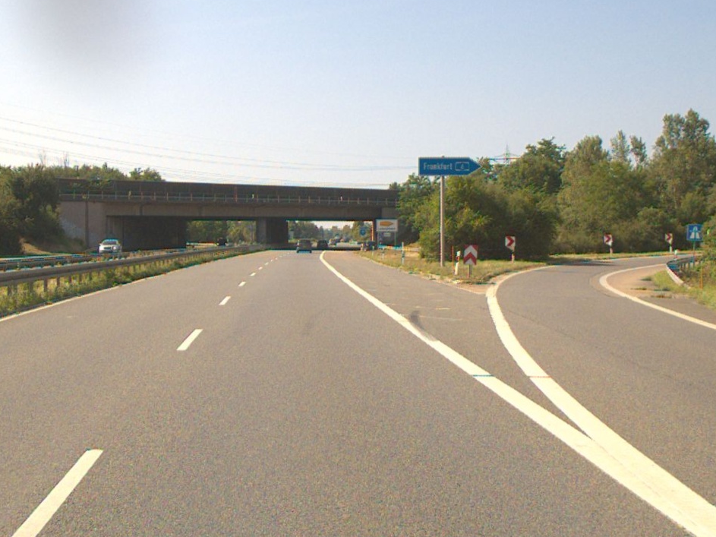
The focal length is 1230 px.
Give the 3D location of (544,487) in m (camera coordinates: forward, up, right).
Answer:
(7.84, -1.32, 1.17)

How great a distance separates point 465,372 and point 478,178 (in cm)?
6488

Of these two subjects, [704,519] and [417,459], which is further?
[417,459]

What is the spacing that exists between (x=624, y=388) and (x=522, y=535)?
6.90 metres

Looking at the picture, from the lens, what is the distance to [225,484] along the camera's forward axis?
773 cm

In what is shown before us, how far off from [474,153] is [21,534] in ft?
202

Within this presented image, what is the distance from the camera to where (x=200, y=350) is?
655 inches

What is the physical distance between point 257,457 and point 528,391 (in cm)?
481

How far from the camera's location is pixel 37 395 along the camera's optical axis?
11.8m

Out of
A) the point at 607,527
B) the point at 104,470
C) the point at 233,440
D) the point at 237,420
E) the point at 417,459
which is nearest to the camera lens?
the point at 607,527

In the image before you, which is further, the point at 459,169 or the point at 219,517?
the point at 459,169

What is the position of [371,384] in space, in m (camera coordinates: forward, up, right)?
(13.19, -1.18, 0.14)

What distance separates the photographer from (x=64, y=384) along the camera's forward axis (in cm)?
1262

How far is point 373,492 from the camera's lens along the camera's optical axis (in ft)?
25.0

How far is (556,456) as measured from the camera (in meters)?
8.98

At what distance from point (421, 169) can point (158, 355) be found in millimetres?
51821

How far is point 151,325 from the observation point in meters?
21.2

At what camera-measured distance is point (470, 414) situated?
1098 centimetres

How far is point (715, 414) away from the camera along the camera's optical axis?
36.9 ft

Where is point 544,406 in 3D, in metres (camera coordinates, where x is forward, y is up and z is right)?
(11.52, -1.22, 1.72)

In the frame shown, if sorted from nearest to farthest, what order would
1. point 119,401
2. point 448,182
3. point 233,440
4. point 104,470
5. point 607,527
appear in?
1. point 607,527
2. point 104,470
3. point 233,440
4. point 119,401
5. point 448,182

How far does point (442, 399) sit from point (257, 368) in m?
3.24

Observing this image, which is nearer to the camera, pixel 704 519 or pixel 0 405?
pixel 704 519
